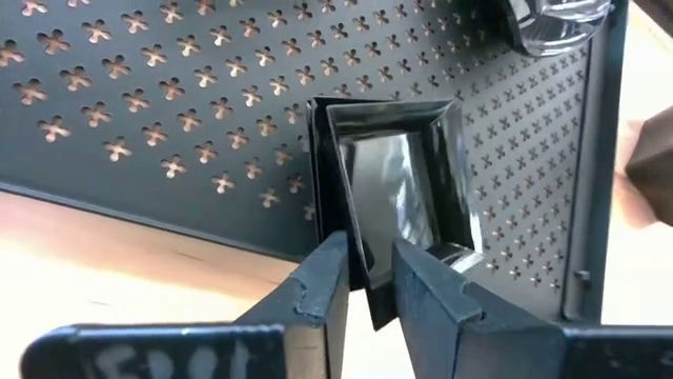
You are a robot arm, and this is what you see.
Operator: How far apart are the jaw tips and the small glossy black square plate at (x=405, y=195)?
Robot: 2.8 centimeters.
